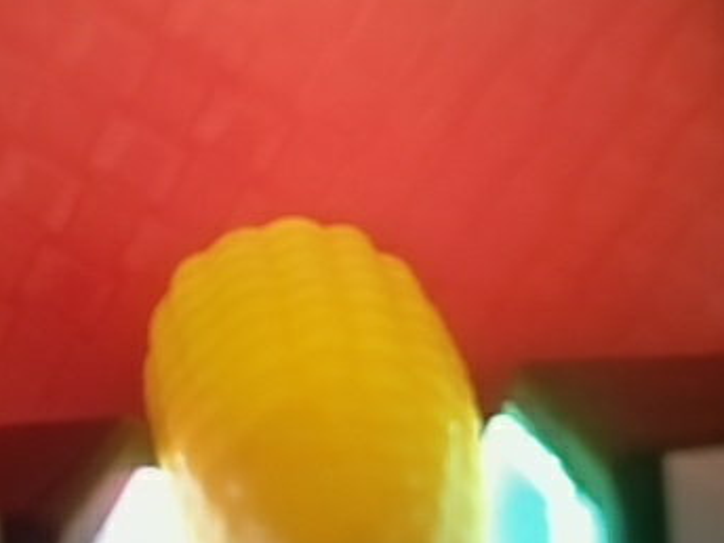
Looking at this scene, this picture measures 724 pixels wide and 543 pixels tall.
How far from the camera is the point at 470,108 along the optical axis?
76 millimetres

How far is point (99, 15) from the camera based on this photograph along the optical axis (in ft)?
0.221

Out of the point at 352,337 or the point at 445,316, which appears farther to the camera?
the point at 445,316

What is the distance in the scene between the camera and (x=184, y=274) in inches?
2.89

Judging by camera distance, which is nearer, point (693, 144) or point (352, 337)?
point (352, 337)

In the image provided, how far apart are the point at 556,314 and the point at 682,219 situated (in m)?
0.019

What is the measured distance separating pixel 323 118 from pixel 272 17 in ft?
0.038

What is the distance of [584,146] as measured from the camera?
0.079m

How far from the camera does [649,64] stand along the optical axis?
0.078 metres

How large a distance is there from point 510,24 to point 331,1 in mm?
20

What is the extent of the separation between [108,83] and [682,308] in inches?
2.84

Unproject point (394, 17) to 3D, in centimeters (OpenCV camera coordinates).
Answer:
(0.4, -2.7, 7.2)

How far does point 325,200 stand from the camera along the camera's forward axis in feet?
0.249

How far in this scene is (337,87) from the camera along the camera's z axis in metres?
0.073

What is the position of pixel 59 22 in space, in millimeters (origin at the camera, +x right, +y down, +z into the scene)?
(-31, -25, 67)

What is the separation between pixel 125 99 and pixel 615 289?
0.198 ft

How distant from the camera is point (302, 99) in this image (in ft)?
0.238

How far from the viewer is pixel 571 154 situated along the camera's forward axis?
0.259ft

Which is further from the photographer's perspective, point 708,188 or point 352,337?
point 708,188

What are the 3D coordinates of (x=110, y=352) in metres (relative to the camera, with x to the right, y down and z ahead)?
(-0.028, 0.009, 0.077)
